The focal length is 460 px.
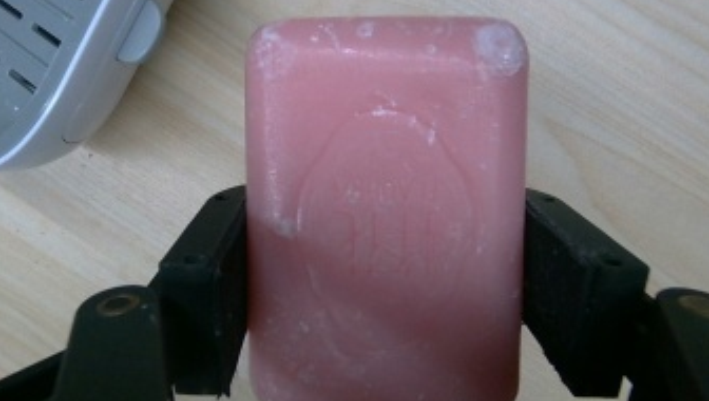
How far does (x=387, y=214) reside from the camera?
8.2cm

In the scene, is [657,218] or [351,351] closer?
[351,351]

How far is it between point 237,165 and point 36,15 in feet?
0.26

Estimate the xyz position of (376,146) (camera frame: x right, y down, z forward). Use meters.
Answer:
(0.004, -0.009, 0.080)

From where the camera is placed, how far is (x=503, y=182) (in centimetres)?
8.1

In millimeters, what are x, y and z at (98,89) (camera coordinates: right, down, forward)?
(-73, -32, 127)

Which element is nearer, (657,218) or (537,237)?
(537,237)

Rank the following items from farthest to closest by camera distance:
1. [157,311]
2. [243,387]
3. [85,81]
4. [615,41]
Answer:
[243,387] > [615,41] > [85,81] > [157,311]

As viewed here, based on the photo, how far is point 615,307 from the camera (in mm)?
71

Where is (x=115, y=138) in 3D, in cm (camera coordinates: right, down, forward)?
(-9.5, -2.5, 17.8)

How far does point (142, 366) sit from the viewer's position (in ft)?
0.18

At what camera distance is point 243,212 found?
0.289ft

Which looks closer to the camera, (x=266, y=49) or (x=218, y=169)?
(x=266, y=49)

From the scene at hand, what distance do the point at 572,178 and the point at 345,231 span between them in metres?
0.13

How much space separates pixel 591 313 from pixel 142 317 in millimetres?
67

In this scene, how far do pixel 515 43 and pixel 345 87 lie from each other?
0.03 metres

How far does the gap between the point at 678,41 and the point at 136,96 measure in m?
0.20

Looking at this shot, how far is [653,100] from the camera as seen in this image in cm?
17.0

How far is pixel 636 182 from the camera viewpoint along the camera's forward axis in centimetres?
17.4

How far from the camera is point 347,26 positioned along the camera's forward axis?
0.260ft

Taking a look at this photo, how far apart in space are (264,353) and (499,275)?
0.151 feet

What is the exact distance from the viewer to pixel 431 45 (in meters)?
0.08

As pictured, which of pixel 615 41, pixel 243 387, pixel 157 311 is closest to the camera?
pixel 157 311
